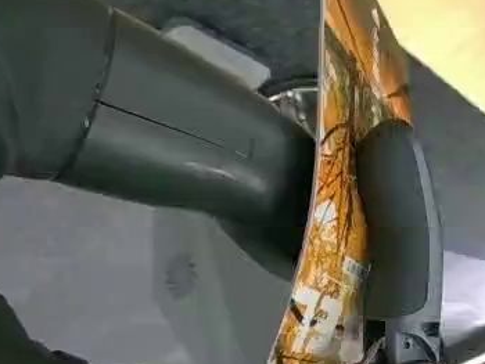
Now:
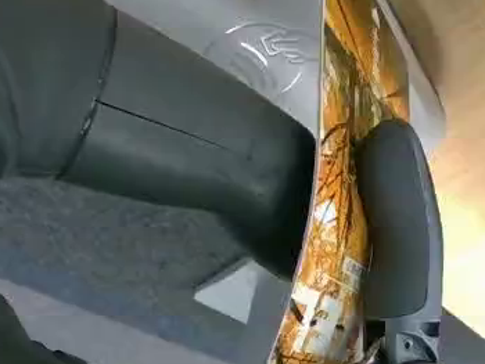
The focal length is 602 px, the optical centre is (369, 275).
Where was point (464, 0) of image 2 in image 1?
out of view
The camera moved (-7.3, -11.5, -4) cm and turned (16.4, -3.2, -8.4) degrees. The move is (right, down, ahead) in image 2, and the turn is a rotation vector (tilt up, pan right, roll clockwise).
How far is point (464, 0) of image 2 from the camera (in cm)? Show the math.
Match in image 1: out of view, so can't triangulate
Estimated depth ~ 21.1 cm
